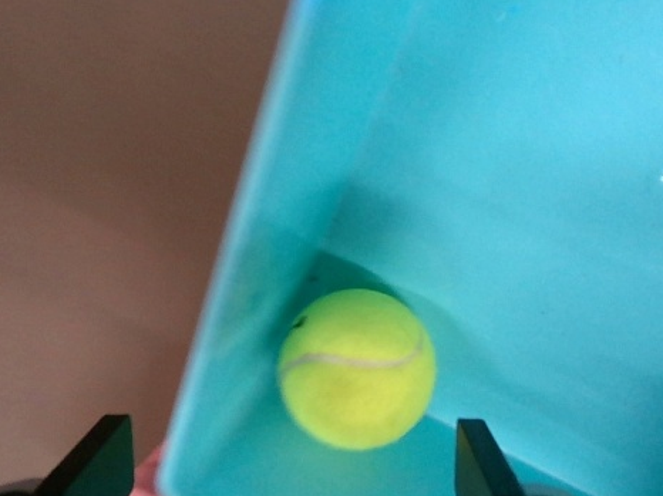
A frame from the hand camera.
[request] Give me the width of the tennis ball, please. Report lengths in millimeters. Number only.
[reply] 71
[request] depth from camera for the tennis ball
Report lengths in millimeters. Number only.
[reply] 236
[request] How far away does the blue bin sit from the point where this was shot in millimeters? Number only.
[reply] 231
